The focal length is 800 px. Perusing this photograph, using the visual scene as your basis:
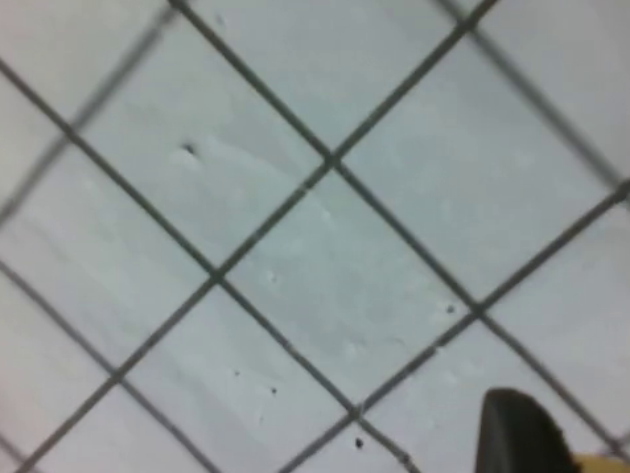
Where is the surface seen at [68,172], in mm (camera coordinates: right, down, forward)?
(-62, -16, 201)

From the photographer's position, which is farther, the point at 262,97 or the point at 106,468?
the point at 106,468

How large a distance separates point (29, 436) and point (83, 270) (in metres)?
0.05

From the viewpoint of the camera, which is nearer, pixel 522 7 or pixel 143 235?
pixel 522 7

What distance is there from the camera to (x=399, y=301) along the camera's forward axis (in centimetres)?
19.7

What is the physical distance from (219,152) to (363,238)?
4.1 centimetres

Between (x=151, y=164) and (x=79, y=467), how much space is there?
0.09 meters

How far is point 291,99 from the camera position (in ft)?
0.61

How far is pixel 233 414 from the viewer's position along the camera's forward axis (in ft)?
0.69

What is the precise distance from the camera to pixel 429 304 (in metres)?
0.20

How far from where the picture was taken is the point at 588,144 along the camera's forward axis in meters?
0.18

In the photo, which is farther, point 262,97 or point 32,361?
point 32,361

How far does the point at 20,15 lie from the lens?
192 millimetres

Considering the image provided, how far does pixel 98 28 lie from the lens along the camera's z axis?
189mm

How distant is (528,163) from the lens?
0.18 meters

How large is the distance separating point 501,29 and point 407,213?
0.150 feet

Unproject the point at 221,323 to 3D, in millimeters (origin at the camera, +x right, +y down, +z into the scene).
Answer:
(-24, 22, 205)

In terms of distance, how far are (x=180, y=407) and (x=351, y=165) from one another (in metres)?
0.08

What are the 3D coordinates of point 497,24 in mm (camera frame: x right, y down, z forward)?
(39, -46, 176)

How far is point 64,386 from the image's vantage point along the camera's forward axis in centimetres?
21.7

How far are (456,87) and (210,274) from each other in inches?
2.99
